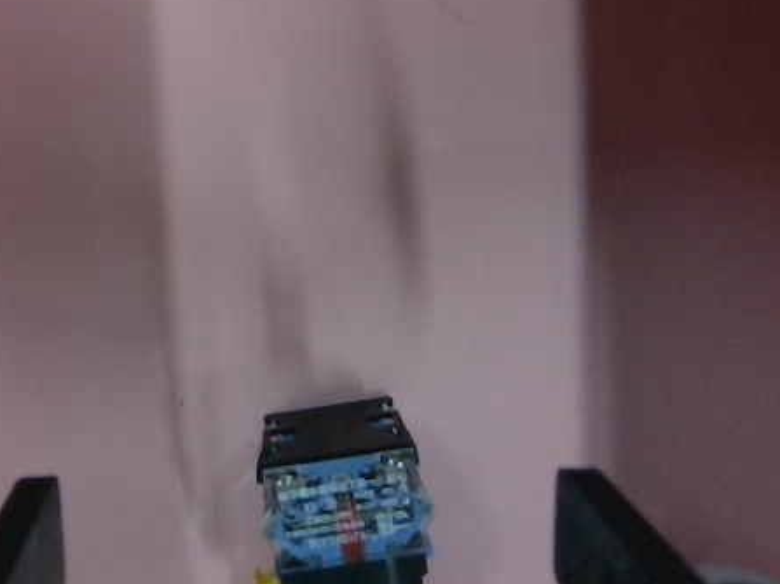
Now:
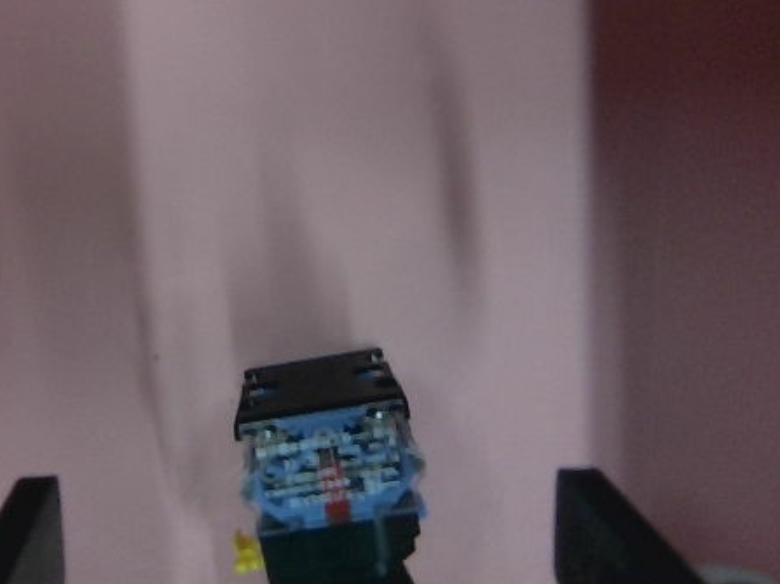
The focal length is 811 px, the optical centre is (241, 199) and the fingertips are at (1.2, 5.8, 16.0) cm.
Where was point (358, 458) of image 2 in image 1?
[372, 501]
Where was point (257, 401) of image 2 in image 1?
[278, 447]
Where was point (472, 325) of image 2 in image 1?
[475, 375]
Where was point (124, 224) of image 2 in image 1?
[154, 277]
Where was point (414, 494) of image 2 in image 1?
[423, 535]
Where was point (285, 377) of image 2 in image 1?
[303, 424]
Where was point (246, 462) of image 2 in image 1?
[268, 504]
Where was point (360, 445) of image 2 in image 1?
[374, 490]
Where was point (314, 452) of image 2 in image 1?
[332, 496]
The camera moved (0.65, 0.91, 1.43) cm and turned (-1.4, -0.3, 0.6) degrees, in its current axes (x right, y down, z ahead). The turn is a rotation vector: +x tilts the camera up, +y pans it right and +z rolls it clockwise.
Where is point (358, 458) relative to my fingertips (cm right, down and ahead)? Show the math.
In image 1: (372, 501)
Lens distortion: small
Corrected for the turn = (372, 501) rotated by (1.4, 0.3, -0.6) degrees = (378, 477)
Disparity in x = 378 - 358 = 20 px
Pixels from centre = 378 - 241 = 137 px
Depth = (focal length · move right - pixels from centre · move ahead) / disparity = (811 · 0.65 - 137 · 1.43) / 20 = (527.15 - 195.91) / 20 = 331.24 / 20 = 16.6 cm
Right of the camera = (x - centre x) · depth / focal length = (358 - 241) · 16.6 / 811 = 2.4 cm
Down from the camera = (y - centre y) · depth / focal length = (458 - 199) · 16.6 / 811 = 5.3 cm
Offset = (right, down, depth) - fingertips = (2.4, 5.3, 16.6) - (1.2, 5.8, 16.0) = (1.2, -0.5, 0.6) cm
If I closed now, would that point be between the fingertips? maybe
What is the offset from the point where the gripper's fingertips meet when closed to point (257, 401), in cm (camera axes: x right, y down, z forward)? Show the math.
In image 1: (278, 447)
Lens distortion: small
Corrected for the turn = (278, 447) rotated by (1.4, 0.3, -0.6) degrees = (284, 425)
Disparity in x = 284 - 257 = 27 px
Pixels from centre = 284 - 241 = 43 px
Depth = (focal length · move right - pixels from centre · move ahead) / disparity = (811 · 0.65 - 43 · 1.43) / 27 = (527.15 - 61.49) / 27 = 465.66 / 27 = 17.2 cm
Right of the camera = (x - centre x) · depth / focal length = (257 - 241) · 17.2 / 811 = 0.3 cm
Down from the camera = (y - centre y) · depth / focal length = (401 - 199) · 17.2 / 811 = 4.3 cm
Offset = (right, down, depth) - fingertips = (0.3, 4.3, 17.2) - (1.2, 5.8, 16.0) = (-0.9, -1.5, 1.2) cm
If I closed now, would that point be between the fingertips? maybe
